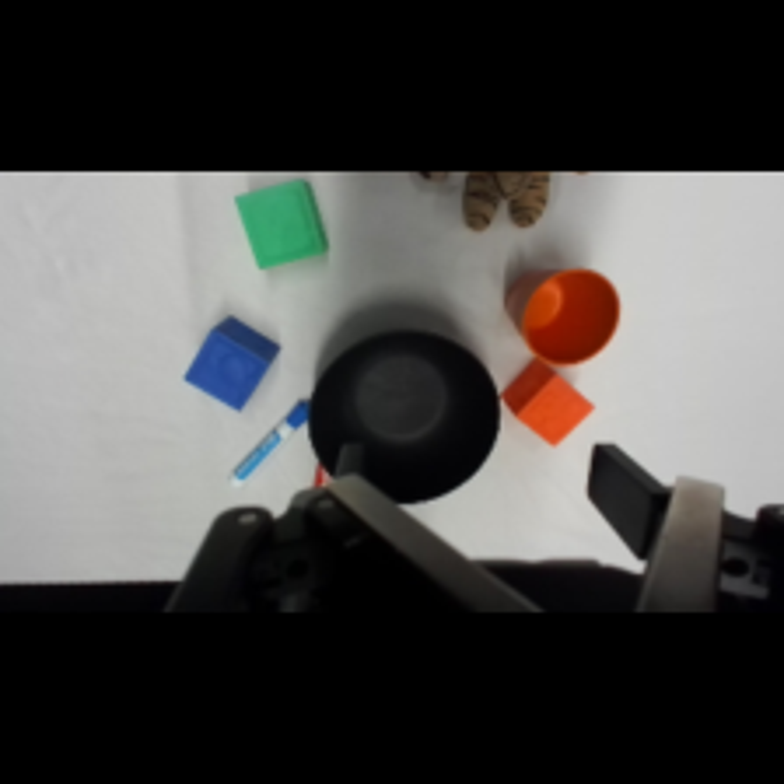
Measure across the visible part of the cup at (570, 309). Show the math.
True size ≈ 8.2 cm
Edges: (570, 271), (570, 362)
Size in the image = 362 - 271 = 91 px
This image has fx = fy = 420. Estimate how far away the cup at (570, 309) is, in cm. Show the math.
Depth = focal length · true size / size in the image = 420 · 8.2 / 91 = 37.8 cm
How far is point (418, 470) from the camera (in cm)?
43.9
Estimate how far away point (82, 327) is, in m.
0.399
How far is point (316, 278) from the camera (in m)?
0.396
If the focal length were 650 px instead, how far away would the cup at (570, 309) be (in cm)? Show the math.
Depth = focal length · true size / size in the image = 650 · 8.2 / 91 = 58.6 cm
